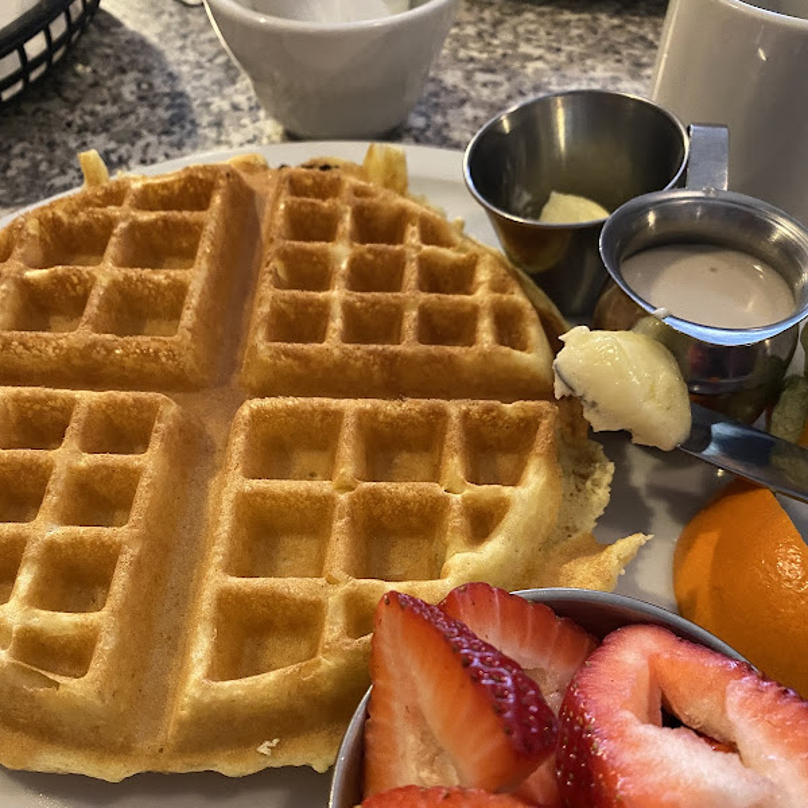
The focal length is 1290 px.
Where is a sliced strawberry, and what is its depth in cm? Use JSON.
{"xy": [446, 706], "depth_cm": 24.4}
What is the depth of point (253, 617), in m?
0.298
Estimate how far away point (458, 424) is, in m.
0.322
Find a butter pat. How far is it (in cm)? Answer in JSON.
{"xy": [625, 385], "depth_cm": 30.2}
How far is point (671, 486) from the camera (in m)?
0.335
